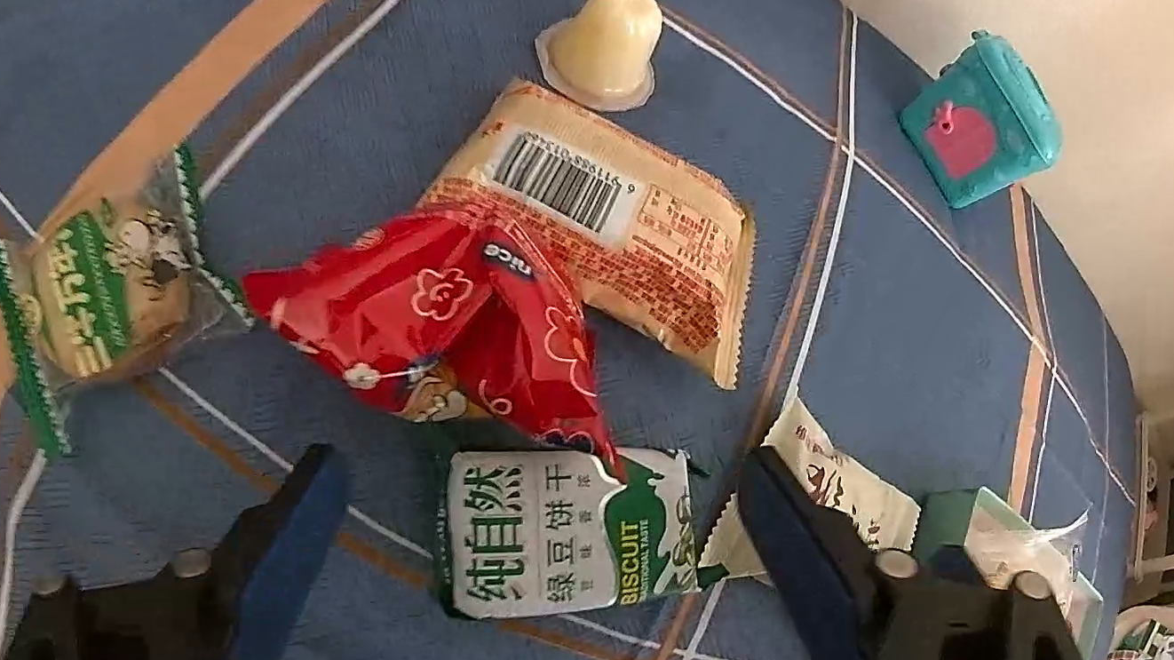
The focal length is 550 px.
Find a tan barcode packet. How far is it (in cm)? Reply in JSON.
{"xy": [652, 237], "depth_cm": 14.1}
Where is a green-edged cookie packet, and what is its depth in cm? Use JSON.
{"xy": [99, 301], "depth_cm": 10.5}
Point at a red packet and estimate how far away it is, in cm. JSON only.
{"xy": [444, 314], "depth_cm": 10.3}
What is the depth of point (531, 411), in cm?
9.8
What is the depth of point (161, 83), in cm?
14.4
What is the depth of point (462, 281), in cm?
10.5
